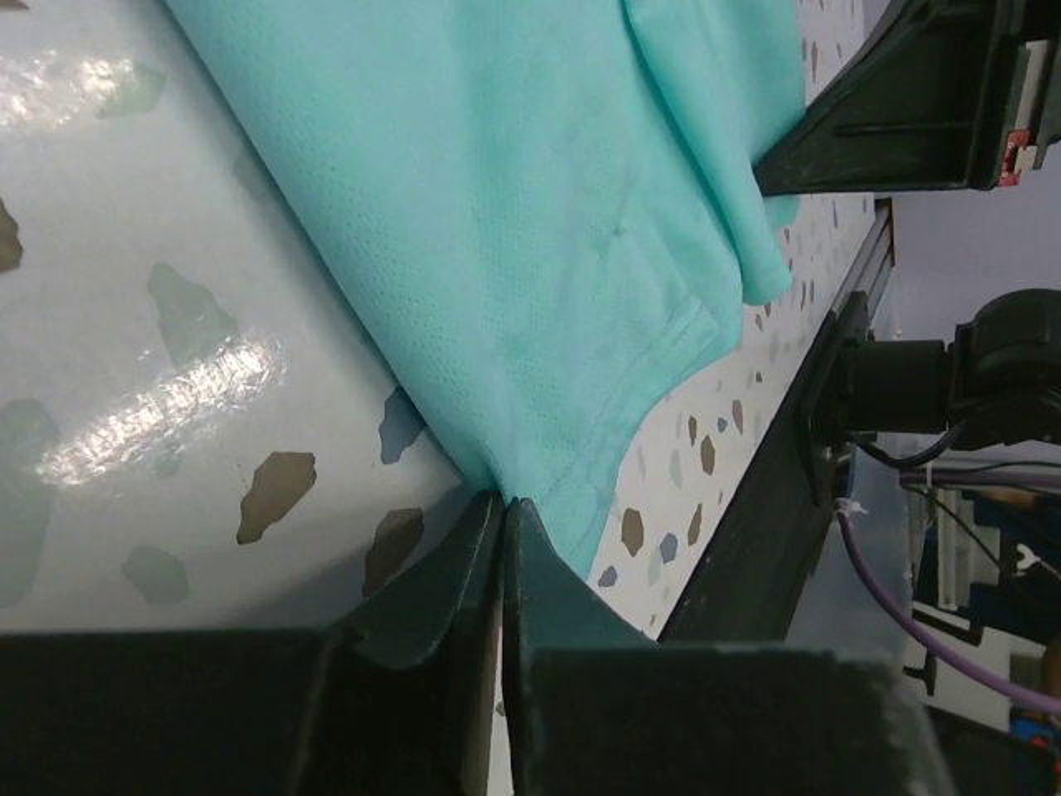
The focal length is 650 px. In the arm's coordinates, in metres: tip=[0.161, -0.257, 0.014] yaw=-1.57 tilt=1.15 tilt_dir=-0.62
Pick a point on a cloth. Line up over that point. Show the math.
Cloth: at (518, 181)
Spot straight below the gripper: (505, 510)
Offset right in the picture ≈ 0.009 m
Offset up in the picture ≈ 0.079 m
Picture right, in the arm's axes = (cos(yaw), sin(yaw)) = (cos(-1.57), sin(-1.57)) = (0.001, -1.000)
Picture up, in the arm's axes = (-sin(yaw), cos(yaw)) = (1.000, 0.001)
Move = offset right × picture right + offset up × picture up = 0.009 × (0.001, -1.000) + 0.079 × (1.000, 0.001) = (0.079, -0.009) m
Target = tip + move = (0.161, -0.257) + (0.079, -0.009) = (0.240, -0.266) m
Length of the move = √(0.079² + (-0.009)²) = 0.080 m
Lined up already (within 0.02 m)? 0.080 ≥ 0.02, so no
